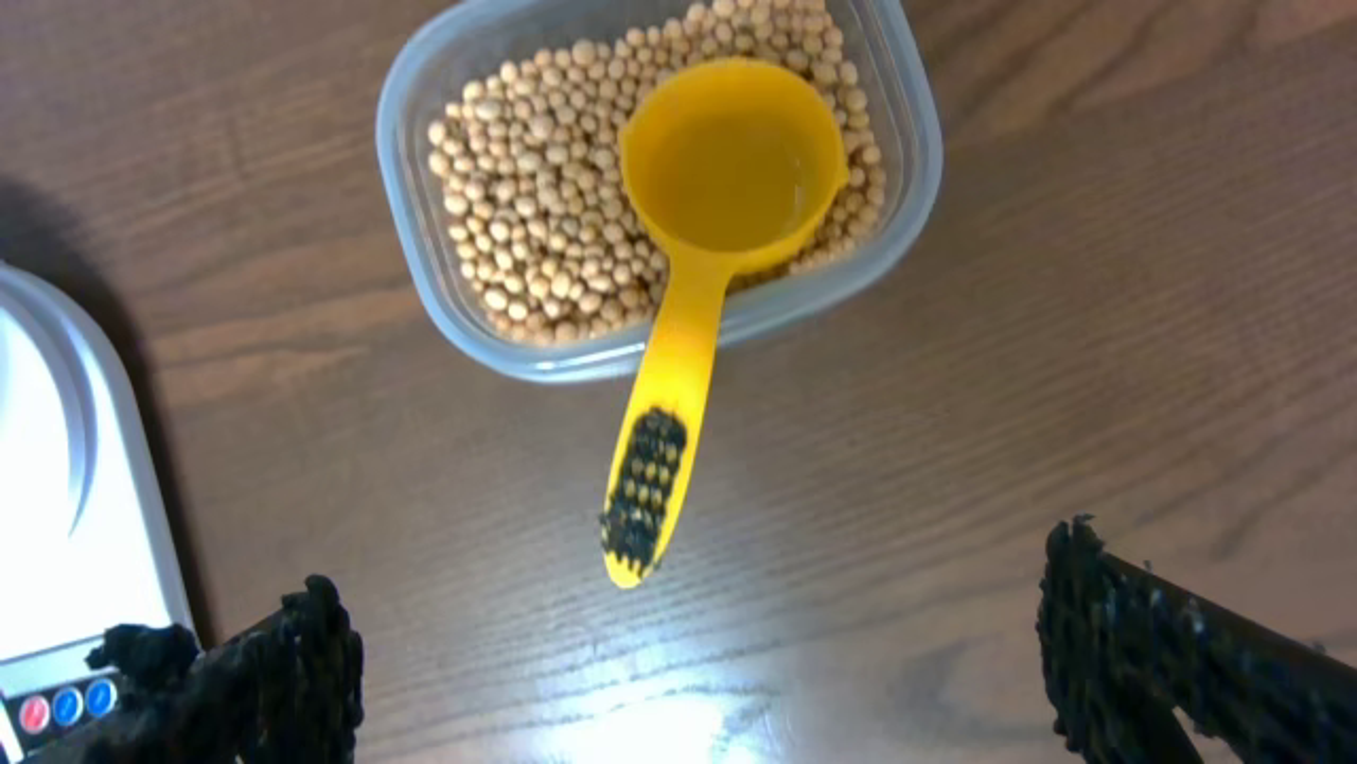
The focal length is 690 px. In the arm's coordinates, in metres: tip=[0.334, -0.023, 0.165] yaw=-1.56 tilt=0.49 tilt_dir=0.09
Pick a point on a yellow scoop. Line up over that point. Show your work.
Yellow scoop: at (732, 141)
Spot straight below the gripper: (693, 497)
Offset right in the image: about 0.013 m
Offset up in the image: about 0.117 m
Image right, in the arm's axes = (cos(yaw), sin(yaw)) = (cos(-1.56), sin(-1.56)) = (0.011, -1.000)
Image up, in the arm's axes = (-sin(yaw), cos(yaw)) = (1.000, 0.011)
Move = offset right * image right + offset up * image up = 0.013 * (0.011, -1.000) + 0.117 * (1.000, 0.011) = (0.117, -0.012) m
Target = tip + move = (0.334, -0.023) + (0.117, -0.012) = (0.451, -0.035) m
Length of the move = sqrt(0.117^2 + (-0.012)^2) = 0.118 m
Lined up already (within 0.02 m)? 0.118 >= 0.02, so no
